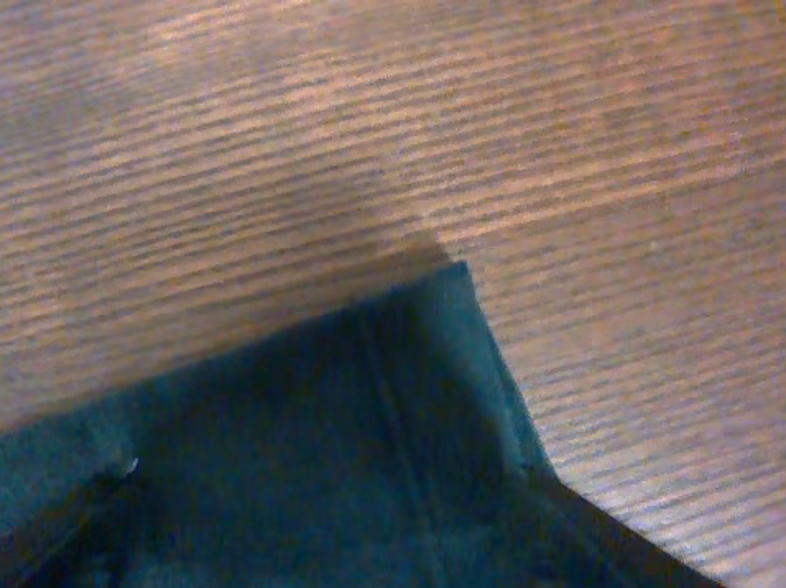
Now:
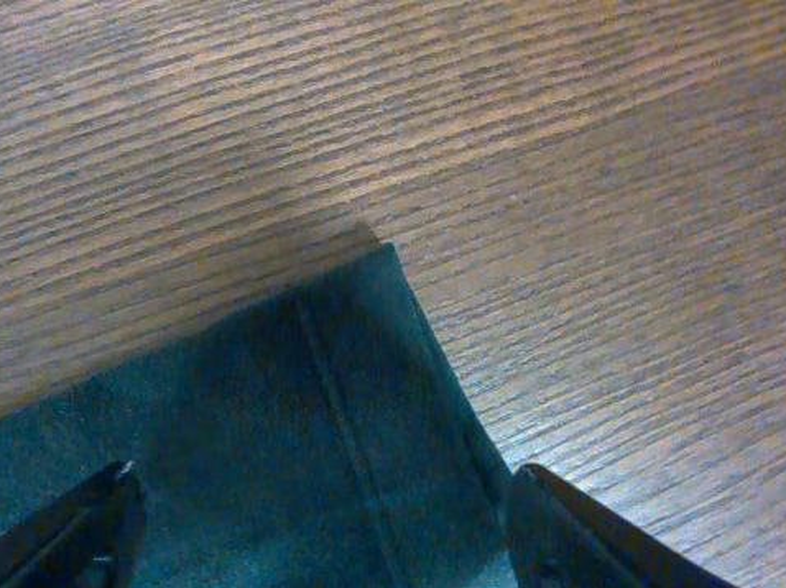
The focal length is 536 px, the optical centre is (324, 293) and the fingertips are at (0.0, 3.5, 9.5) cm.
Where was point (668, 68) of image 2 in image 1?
out of view
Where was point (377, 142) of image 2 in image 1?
[512, 177]
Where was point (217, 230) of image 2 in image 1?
[342, 255]
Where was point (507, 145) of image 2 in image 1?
[650, 189]
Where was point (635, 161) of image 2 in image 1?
out of view
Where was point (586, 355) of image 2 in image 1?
[728, 422]
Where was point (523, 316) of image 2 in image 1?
[659, 372]
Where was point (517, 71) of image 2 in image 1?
[664, 113]
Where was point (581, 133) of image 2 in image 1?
[732, 181]
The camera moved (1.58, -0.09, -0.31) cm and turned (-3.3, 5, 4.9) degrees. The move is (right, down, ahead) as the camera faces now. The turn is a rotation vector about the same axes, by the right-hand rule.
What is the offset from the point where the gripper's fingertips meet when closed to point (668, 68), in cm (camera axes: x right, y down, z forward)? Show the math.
Same point in image 1: out of view, so can't triangulate
Depth by eye ≈ 12.5 cm
Right of the camera = (x - centre x) × depth / focal length = (668 - 324) × 12.5 / 536 = 8.0 cm
Down from the camera = (y - centre y) × depth / focal length = (68 - 293) × 12.5 / 536 = -5.2 cm
Offset = (right, down, depth) - fingertips = (8.0, -5.2, 12.5) - (0.0, 3.5, 9.5) = (8.0, -8.7, 3.0) cm
Is that point where the fingertips would close? no
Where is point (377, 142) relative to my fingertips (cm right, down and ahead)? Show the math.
Same point in image 1: (512, 177)
Lens distortion: small
Without the rotation = (512, 177) rotated by (3.3, -5, -4.9) degrees = (452, 134)
Disparity in x = 452 - 377 = 75 px
Pixels from centre = 452 - 324 = 128 px
Depth = (focal length × move right - pixels from centre × move ahead) / disparity = (536 × 1.58 - 128 × (-0.31)) / 75 = (846.88 - (-39.68)) / 75 = 886.56 / 75 = 11.8 cm
Right of the camera = (x - centre x) × depth / focal length = (377 - 324) × 11.8 / 536 = 1.2 cm
Down from the camera = (y - centre y) × depth / focal length = (142 - 293) × 11.8 / 536 = -3.3 cm
Offset = (right, down, depth) - fingertips = (1.2, -3.3, 11.8) - (0.0, 3.5, 9.5) = (1.2, -6.8, 2.3) cm
Is that point where the fingertips would close? no
